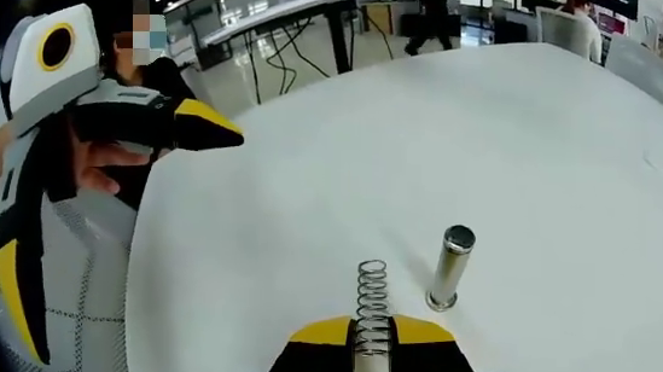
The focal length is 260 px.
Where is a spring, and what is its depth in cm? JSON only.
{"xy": [372, 335], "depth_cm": 11.2}
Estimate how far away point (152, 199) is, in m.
0.238
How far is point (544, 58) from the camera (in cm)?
45.9
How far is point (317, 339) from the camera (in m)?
0.084
